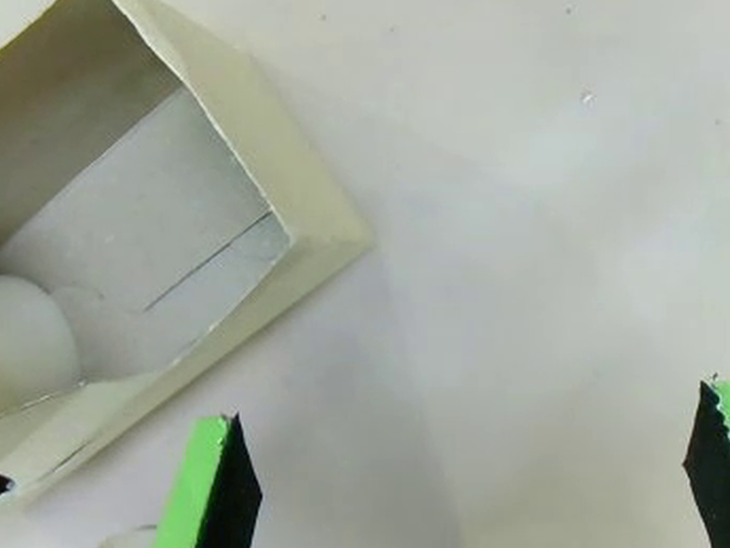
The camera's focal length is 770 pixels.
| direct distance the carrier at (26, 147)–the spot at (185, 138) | 6 cm |
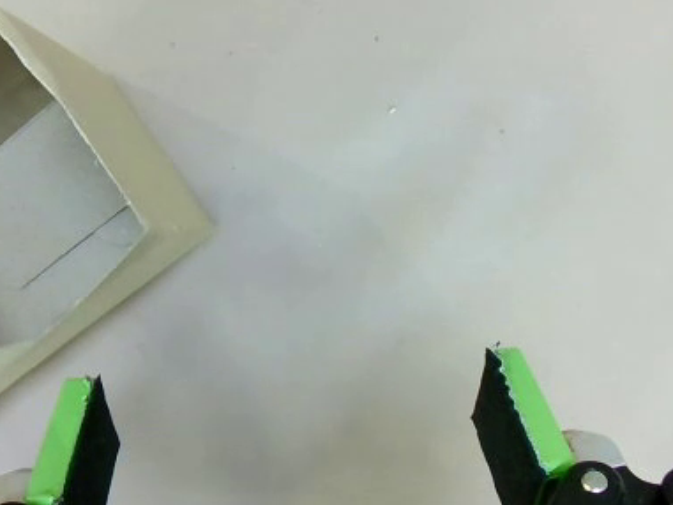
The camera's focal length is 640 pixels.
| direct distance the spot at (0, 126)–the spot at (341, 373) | 16 cm |
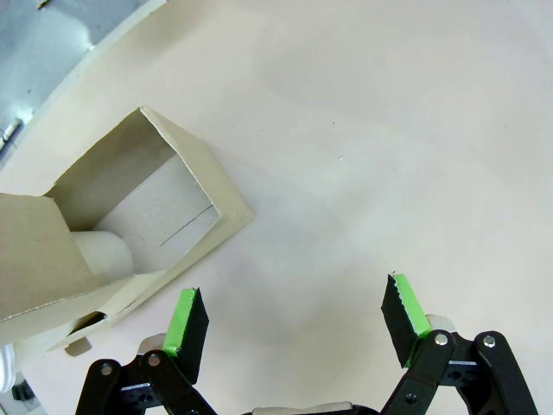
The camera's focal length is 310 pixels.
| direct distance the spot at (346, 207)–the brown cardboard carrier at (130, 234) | 19 cm |
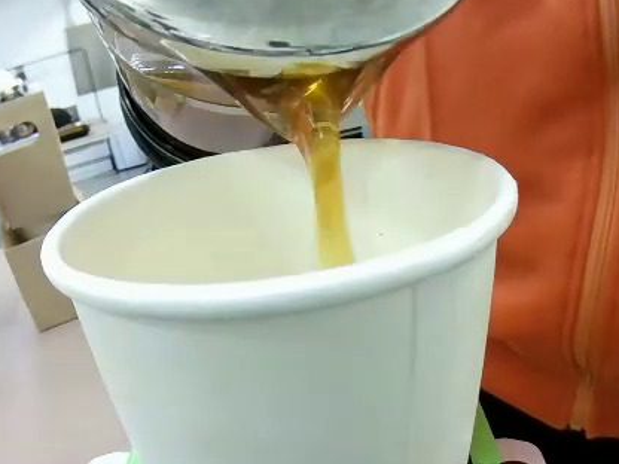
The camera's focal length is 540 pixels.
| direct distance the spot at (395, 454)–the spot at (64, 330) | 48 cm |
